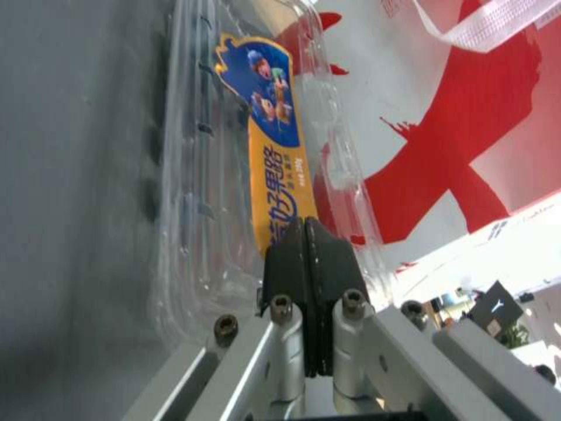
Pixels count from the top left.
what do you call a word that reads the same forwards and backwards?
it's called a palindrome.

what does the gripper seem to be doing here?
reaching for or gripping a packaged item

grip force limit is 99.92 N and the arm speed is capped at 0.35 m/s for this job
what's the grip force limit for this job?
the grip force limit is 99.92 N.

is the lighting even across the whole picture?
no, the right side is much brighter and partly washed out while the left is a duller grey.

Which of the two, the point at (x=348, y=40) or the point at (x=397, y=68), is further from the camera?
the point at (x=348, y=40)

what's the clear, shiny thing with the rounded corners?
it's a transparent plastic container with a label on it.

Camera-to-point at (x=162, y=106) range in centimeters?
15.7 cm

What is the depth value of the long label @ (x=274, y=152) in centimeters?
16.3 cm

